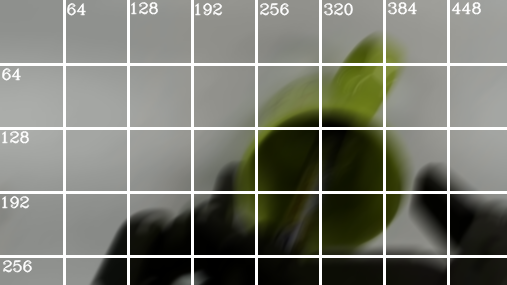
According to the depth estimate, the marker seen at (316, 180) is 20 cm from the camera.
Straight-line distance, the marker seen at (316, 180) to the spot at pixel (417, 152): 11 cm.
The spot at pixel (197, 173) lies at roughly 29 cm from the camera.
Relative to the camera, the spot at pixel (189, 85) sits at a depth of 26 cm.
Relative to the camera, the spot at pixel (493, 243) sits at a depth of 9 cm.
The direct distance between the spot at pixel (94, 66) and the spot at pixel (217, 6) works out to 11 cm.
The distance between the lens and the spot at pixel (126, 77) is 27 cm.
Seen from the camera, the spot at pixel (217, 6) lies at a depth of 24 cm.
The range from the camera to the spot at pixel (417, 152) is 26 cm.
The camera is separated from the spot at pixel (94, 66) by 27 cm.
